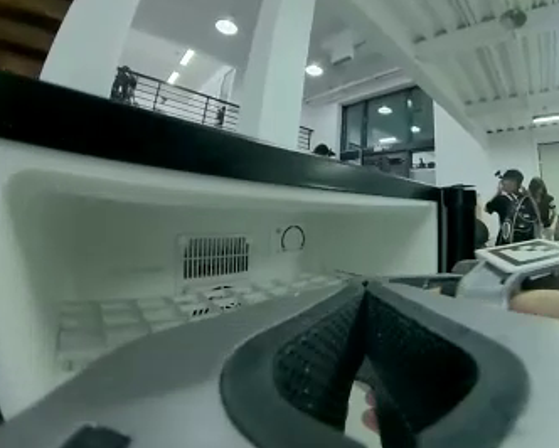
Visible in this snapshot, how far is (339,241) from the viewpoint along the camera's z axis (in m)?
0.401

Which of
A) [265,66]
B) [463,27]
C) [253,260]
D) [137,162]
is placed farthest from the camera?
[463,27]

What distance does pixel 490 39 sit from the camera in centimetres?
127.8

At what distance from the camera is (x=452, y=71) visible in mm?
2173

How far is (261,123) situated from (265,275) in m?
0.812

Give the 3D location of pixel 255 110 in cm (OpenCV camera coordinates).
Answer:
(-12.7, -49.3, 107.1)

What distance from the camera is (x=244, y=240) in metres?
0.364

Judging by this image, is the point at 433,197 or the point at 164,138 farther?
the point at 433,197

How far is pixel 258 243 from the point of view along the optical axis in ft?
1.240

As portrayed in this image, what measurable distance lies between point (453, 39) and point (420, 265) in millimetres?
2510

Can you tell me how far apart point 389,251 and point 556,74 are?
12.346 ft

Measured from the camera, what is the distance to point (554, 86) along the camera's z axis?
171.1 cm

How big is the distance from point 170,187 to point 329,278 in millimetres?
358

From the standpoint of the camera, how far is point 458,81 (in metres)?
2.347

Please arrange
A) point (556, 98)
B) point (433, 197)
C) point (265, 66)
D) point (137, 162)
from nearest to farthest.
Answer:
point (137, 162) < point (433, 197) < point (265, 66) < point (556, 98)

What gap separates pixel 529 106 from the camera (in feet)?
7.090

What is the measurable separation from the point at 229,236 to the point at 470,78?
3531 mm

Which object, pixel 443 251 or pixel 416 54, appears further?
pixel 416 54

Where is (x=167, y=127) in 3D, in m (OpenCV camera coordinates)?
(-0.047, -0.037, 0.099)

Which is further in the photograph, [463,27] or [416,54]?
[416,54]

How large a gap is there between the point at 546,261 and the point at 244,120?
1199 millimetres

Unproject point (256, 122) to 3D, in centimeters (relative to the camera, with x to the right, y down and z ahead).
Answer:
(-11.3, -42.9, 105.2)

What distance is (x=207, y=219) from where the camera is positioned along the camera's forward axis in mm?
326
